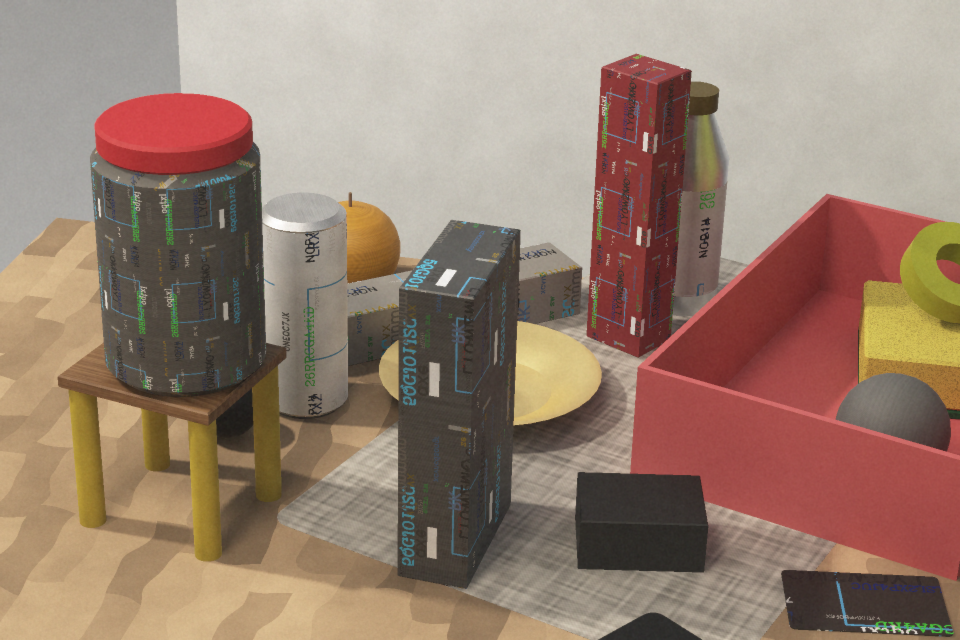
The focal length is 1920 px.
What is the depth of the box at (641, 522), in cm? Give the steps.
Physical size ≈ 7.2 cm
Edge pixels: (575, 520), (707, 524)
Size in the image = √((707 - 575)² + (524 - 520)²) = 132 px
Distance = focal length × physical size / size in the image = 1920 × 7.2 / 132 = 104.7 cm
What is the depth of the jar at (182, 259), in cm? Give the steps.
Physical size ≈ 16.0 cm
Edge pixels: (170, 93), (192, 395)
Size in the image = √((192 - 170)² + (395 - 93)²) = 303 px
Distance = focal length × physical size / size in the image = 1920 × 16.0 / 303 = 101.4 cm
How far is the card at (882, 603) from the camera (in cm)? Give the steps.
Physical size ≈ 8.6 cm
Edge pixels: (785, 599), (945, 606)
Size in the image = √((945 - 785)² + (606 - 599)²) = 160 px
Distance = focal length × physical size / size in the image = 1920 × 8.6 / 160 = 103.2 cm
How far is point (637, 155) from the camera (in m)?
1.216
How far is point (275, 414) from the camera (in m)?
1.085
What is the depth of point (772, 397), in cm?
122.6
